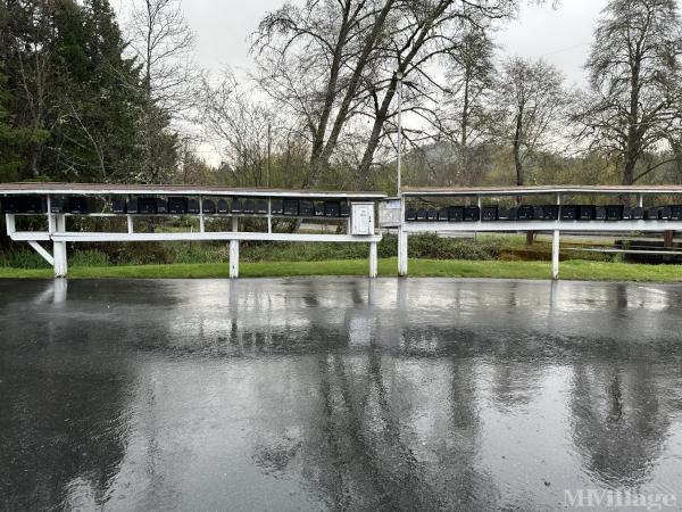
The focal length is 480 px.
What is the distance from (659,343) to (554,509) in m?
5.18

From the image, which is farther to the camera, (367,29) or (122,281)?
(367,29)

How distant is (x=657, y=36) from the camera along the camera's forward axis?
24.9 meters

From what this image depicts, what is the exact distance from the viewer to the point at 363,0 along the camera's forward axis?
23.8 metres

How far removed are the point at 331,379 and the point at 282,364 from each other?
0.80 m

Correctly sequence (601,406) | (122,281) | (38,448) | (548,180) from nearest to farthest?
(38,448), (601,406), (122,281), (548,180)

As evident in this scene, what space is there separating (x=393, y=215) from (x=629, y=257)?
13.9 meters

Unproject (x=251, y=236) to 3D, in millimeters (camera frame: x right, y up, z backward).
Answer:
(-2465, 549, -13125)

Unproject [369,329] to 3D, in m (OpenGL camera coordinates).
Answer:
(0.46, -1.16, -7.55)

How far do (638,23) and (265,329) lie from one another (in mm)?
27932

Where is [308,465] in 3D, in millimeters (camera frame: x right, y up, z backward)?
(-228, -1478, -3350)

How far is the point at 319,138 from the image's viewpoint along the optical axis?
23609mm

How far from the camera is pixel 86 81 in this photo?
23859mm

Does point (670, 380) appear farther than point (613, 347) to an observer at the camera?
No

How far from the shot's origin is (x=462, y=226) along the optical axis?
46.4 feet

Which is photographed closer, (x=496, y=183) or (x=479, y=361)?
(x=479, y=361)

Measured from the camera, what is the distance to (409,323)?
7.98 meters

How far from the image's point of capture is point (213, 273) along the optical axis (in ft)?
47.0

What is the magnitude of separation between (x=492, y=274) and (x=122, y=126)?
1892 cm

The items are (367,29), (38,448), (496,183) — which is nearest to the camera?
(38,448)

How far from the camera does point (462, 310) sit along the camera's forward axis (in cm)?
925

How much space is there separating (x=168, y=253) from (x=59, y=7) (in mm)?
13701

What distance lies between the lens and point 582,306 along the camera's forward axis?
9758mm
